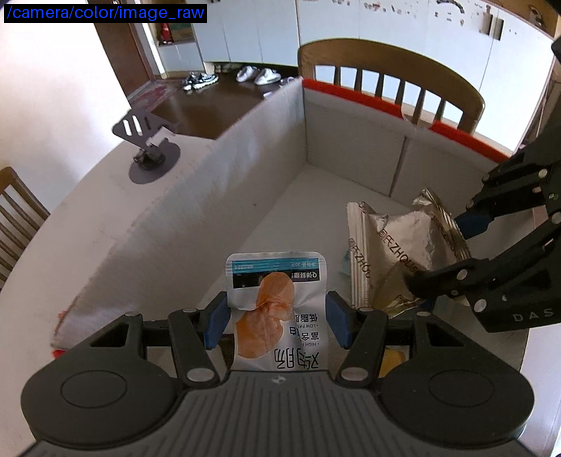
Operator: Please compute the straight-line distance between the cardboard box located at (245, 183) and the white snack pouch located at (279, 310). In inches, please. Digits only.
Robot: 4.3
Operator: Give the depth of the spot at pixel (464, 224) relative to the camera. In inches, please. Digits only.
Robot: 5.7
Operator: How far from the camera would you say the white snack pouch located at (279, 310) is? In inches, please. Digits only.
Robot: 5.6
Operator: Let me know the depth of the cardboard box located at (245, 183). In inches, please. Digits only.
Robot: 8.2
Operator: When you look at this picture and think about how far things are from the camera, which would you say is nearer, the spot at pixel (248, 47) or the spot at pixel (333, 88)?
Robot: spot at pixel (333, 88)
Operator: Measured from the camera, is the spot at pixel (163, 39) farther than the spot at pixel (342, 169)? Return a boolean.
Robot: True
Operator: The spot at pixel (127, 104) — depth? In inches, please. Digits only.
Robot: 35.9
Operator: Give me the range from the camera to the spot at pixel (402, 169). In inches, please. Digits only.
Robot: 8.4
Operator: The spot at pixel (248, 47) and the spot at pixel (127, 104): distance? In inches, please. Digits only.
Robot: 49.8
